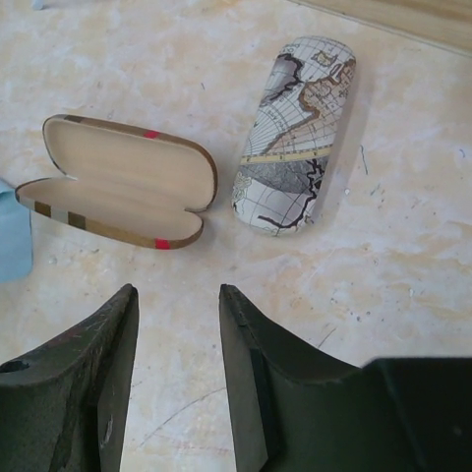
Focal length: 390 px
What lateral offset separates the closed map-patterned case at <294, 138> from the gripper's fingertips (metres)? For the closed map-patterned case at <294, 138>: 0.077 m to the right.
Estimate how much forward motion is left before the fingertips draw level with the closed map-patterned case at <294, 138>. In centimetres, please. Looks like 14.8 cm.
